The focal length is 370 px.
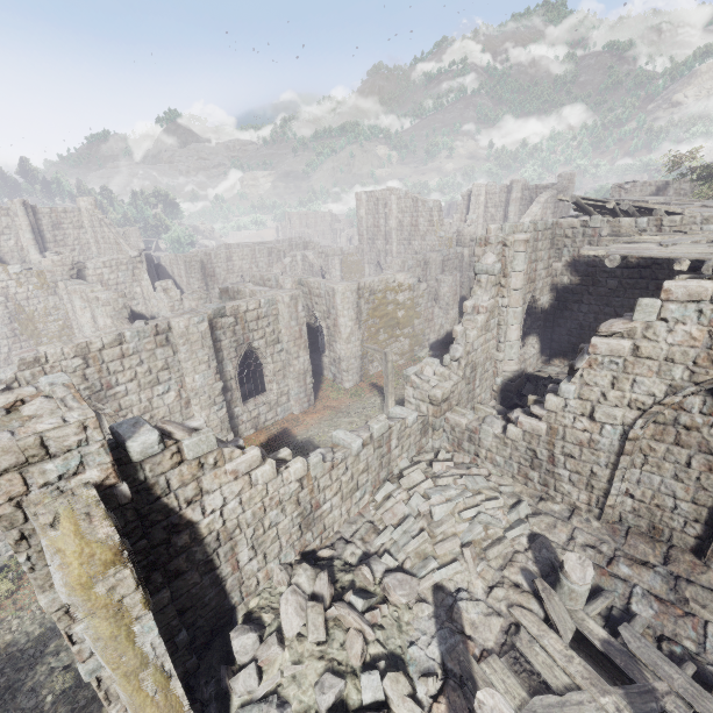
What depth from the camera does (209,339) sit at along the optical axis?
1534 centimetres

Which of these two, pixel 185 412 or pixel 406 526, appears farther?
pixel 185 412

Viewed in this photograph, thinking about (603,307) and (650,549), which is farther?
(603,307)

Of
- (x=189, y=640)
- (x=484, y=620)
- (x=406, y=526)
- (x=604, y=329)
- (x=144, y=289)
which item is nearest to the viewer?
(x=189, y=640)

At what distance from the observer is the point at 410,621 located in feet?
24.6

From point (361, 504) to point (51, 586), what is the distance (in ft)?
22.9

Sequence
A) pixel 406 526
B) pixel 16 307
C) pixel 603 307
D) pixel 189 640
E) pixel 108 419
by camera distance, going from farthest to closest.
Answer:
pixel 16 307 > pixel 603 307 > pixel 108 419 > pixel 406 526 > pixel 189 640

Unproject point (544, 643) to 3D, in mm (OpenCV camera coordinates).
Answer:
(3466, 5288, 6784)

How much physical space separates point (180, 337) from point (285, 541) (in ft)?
30.8

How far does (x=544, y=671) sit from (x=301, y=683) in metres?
4.22

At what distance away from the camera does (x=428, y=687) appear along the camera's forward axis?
641 centimetres

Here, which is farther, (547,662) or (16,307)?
(16,307)

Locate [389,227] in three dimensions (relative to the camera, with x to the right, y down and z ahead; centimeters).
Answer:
(366, -1456, 4218)

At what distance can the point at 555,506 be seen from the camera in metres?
10.0

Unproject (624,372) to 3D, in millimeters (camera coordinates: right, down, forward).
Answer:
(5932, 361, 8265)

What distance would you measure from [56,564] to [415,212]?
40.6 m

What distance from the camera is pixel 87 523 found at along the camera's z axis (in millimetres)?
4656

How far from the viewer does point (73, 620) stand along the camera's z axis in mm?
5175

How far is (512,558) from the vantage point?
864 centimetres

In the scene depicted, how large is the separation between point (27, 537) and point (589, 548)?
1073 centimetres

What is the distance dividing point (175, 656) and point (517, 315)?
1382 centimetres

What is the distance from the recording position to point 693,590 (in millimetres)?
7649

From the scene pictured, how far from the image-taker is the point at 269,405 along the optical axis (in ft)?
61.5
